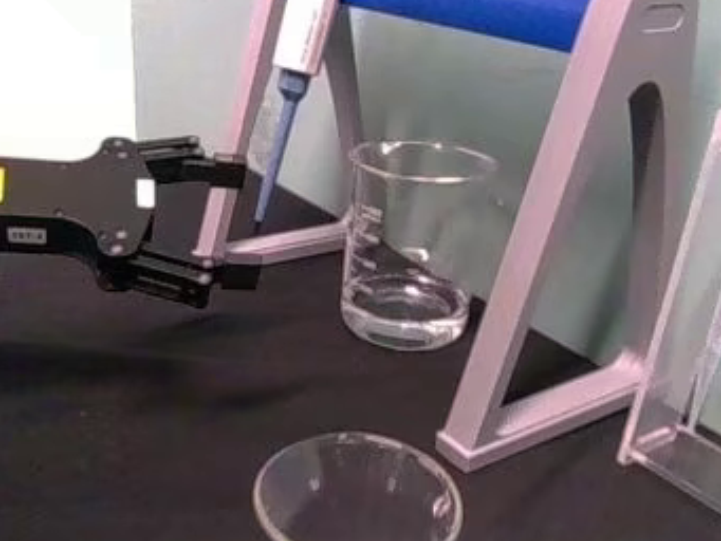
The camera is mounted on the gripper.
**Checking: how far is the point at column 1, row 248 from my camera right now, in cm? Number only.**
38.0

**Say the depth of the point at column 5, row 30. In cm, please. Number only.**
96.4

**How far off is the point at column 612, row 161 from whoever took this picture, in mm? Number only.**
512

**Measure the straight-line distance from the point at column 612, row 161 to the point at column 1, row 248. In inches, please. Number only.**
13.6

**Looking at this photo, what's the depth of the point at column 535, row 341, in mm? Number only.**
571

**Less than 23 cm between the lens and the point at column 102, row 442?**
No

